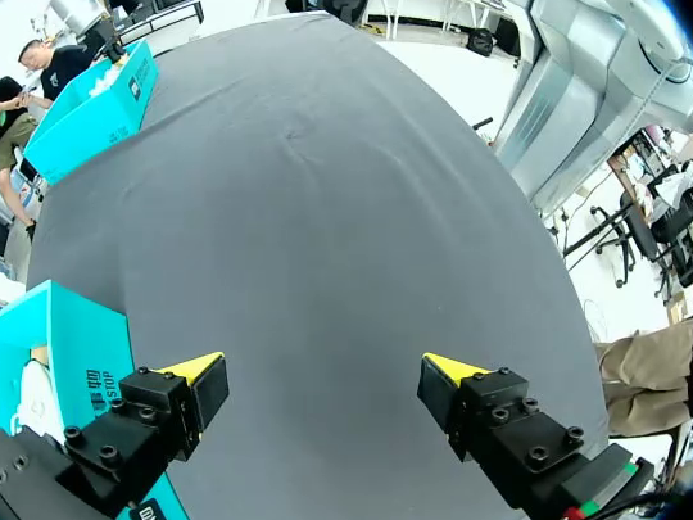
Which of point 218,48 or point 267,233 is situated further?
point 218,48

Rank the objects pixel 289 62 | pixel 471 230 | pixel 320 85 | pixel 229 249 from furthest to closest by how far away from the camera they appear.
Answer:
pixel 289 62
pixel 320 85
pixel 471 230
pixel 229 249

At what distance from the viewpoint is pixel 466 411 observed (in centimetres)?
7.1

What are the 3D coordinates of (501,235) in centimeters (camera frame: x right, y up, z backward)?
(23.5, 3.6, -36.2)

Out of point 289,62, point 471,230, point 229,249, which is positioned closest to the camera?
point 229,249

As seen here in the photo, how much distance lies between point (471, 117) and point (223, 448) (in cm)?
220.7

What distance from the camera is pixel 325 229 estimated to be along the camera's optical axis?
0.341m

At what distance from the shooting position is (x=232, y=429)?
0.235 metres

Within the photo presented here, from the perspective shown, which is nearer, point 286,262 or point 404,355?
point 404,355

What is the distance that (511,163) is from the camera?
2.180 ft

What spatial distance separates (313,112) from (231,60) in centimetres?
36.8

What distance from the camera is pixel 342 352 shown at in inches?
11.12

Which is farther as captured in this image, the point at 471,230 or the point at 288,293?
the point at 471,230

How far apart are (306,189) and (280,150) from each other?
9.1cm

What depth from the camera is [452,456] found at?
239 millimetres

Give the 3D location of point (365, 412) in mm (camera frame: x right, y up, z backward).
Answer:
(23, -163, -258)

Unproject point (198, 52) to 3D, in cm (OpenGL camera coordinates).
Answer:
(-45.4, 66.4, -57.2)

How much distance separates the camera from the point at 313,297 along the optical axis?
30.4 cm

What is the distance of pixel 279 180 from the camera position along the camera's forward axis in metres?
0.366

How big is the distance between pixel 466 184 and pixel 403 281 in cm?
20.7

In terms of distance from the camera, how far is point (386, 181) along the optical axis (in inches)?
14.94

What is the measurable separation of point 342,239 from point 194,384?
0.273 metres

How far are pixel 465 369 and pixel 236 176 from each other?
38.1 centimetres
